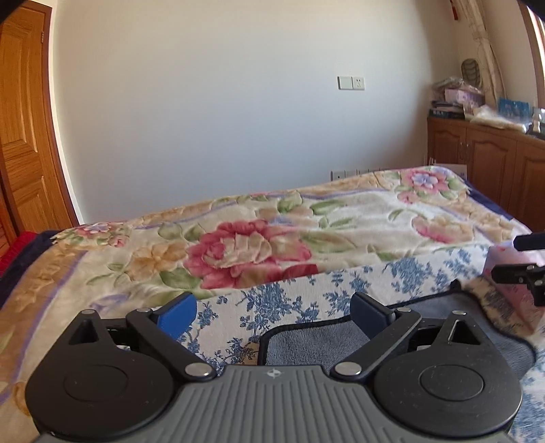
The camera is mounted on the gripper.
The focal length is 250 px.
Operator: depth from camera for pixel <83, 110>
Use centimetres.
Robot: around 107.0 centimetres
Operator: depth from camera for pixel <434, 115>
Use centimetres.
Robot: around 127.7 centimetres
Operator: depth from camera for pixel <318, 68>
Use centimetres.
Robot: around 118.5 centimetres
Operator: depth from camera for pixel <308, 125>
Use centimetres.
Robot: around 133.1 centimetres
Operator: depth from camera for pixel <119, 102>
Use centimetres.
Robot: around 110.6 centimetres
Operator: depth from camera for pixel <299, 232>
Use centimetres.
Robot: around 55.3 centimetres
